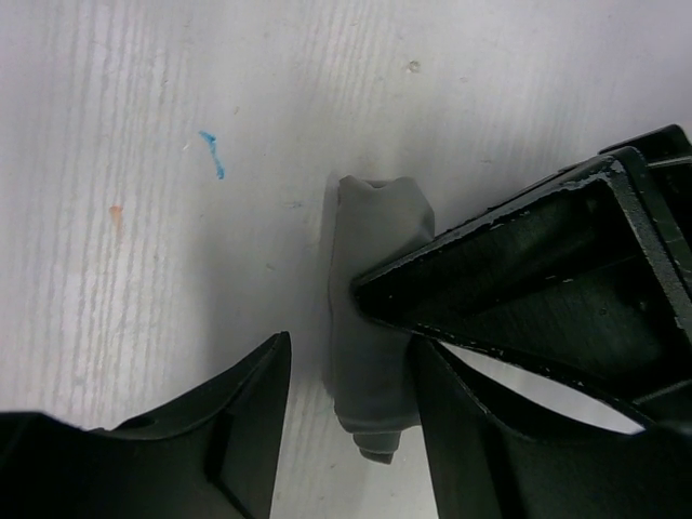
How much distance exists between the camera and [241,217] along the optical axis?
14.7 cm

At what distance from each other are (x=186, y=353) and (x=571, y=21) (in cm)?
20.1

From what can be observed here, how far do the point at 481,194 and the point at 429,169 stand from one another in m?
0.026

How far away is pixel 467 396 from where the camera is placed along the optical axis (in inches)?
3.45

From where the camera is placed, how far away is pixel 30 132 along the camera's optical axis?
125mm

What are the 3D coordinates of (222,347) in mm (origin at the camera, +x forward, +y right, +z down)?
(151, -47, 29)

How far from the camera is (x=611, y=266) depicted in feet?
0.357

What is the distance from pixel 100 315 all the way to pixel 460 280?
0.377 feet

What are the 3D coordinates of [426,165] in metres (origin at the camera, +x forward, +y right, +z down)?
(0.165, 0.028, -0.039)

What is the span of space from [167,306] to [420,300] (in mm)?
85

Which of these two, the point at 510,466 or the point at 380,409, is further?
the point at 380,409

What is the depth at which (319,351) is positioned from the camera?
162mm

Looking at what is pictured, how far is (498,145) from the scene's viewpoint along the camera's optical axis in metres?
0.173

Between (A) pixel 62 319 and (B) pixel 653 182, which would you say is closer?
(B) pixel 653 182

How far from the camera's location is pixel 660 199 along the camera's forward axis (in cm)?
9.6

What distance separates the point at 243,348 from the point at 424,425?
69 millimetres

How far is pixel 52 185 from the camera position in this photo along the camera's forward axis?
128 mm

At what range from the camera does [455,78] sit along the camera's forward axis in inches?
6.42

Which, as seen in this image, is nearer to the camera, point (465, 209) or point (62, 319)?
point (62, 319)

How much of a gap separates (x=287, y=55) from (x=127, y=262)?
8.7 centimetres

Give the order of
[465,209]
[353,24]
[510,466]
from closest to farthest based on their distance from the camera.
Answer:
[510,466], [353,24], [465,209]

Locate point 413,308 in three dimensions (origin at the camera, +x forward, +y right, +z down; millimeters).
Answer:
(129, 18, 13)

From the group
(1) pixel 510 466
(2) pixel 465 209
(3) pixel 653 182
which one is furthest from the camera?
(2) pixel 465 209
